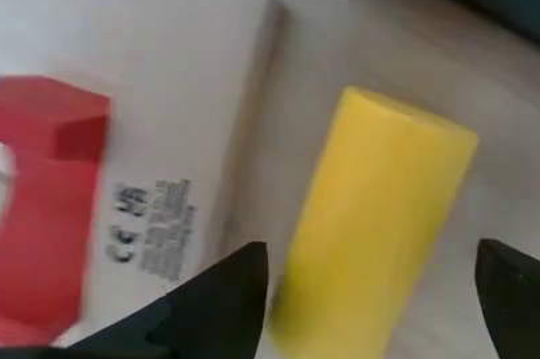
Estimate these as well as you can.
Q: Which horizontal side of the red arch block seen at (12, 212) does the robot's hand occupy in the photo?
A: Right
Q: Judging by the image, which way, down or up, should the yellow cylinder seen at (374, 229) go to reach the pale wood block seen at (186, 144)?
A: Up
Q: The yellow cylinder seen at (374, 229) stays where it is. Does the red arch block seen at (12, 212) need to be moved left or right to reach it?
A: Right
